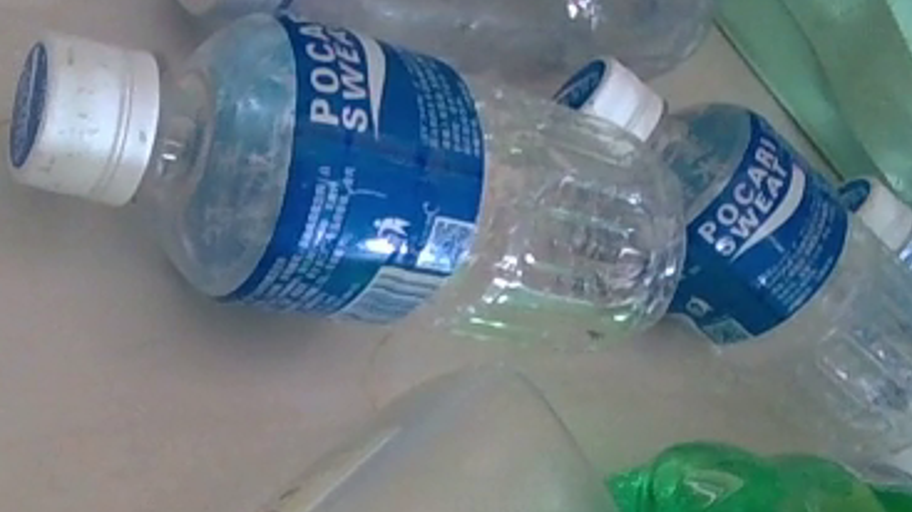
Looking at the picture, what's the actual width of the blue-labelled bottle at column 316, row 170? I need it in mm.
Looks like 58 millimeters.
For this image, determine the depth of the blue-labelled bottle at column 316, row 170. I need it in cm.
It's 18.5 centimeters away.
